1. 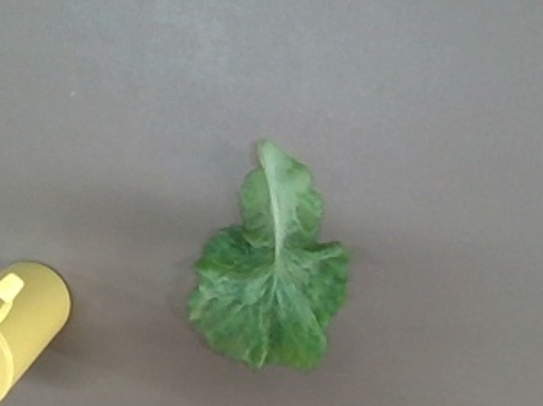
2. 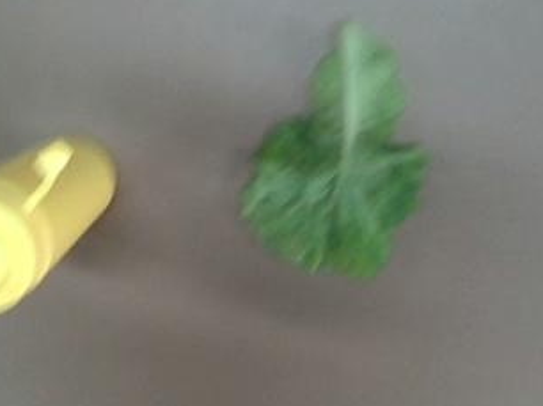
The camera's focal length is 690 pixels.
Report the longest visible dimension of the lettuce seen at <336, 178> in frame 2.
About 5.9 in

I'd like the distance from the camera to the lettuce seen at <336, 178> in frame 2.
About 18.1 in

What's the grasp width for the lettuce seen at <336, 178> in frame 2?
About 4.1 in

